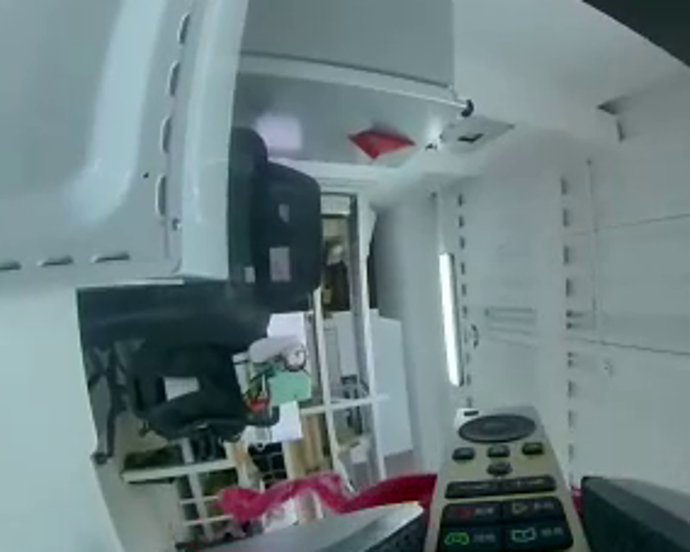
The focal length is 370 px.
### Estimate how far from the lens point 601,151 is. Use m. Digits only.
1.78

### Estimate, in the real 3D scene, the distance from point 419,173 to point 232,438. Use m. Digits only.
2.46

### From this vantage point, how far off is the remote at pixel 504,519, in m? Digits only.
0.08

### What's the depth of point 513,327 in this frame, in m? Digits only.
2.77

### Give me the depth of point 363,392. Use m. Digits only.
3.58

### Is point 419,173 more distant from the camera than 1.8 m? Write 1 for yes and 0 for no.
1

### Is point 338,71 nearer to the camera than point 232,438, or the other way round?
point 338,71

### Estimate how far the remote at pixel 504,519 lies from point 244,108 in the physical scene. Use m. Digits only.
0.97

